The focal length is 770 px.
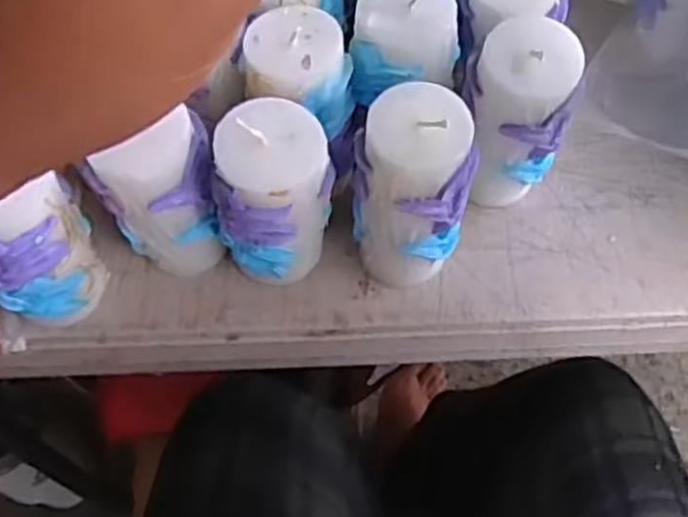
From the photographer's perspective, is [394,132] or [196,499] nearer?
[394,132]

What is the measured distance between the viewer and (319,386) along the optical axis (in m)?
0.981

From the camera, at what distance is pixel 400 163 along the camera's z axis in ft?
1.044

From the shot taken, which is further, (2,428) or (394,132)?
(2,428)

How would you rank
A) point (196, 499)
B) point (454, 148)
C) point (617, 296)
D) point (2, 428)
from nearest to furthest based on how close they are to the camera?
point (454, 148)
point (617, 296)
point (196, 499)
point (2, 428)

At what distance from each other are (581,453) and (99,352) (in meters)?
0.321

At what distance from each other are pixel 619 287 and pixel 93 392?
629mm

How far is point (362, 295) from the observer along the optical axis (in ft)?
1.352

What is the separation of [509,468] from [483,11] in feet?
1.139

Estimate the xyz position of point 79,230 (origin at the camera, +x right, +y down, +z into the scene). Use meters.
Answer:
(-0.124, -0.014, 0.376)

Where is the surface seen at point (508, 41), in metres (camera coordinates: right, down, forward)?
(0.074, -0.098, 0.336)

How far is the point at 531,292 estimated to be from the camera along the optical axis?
40.7cm

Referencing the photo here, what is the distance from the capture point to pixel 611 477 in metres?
0.516

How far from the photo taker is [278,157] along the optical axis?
32.0 centimetres

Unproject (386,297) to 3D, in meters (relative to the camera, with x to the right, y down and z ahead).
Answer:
(0.023, 0.020, 0.411)

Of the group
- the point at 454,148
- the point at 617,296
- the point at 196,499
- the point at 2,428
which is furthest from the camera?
the point at 2,428

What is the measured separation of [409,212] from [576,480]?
0.907 ft

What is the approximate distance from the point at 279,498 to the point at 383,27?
0.328 meters

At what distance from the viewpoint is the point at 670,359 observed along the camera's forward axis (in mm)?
1150

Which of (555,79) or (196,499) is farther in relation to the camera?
(196,499)

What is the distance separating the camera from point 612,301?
1.315ft

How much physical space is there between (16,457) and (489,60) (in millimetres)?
735

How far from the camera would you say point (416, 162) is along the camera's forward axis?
1.043ft
